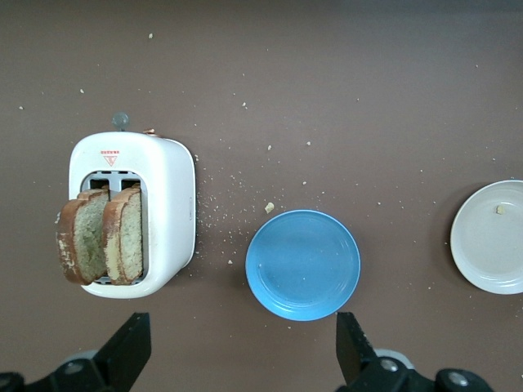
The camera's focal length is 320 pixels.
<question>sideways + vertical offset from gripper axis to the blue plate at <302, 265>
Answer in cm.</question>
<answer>7.8 centimeters to the right, 9.1 centimeters down</answer>
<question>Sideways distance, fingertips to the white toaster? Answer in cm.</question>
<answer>17.6 centimeters to the left</answer>
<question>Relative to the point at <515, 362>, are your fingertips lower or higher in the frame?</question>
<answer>higher</answer>
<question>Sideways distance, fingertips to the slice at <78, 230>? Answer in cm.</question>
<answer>19.5 centimeters to the left</answer>
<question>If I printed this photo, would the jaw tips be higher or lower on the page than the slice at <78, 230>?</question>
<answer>lower</answer>
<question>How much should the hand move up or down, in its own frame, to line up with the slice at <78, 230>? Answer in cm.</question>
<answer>1.2 centimeters up</answer>
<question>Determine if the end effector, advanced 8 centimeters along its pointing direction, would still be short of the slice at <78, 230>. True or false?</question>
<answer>true</answer>
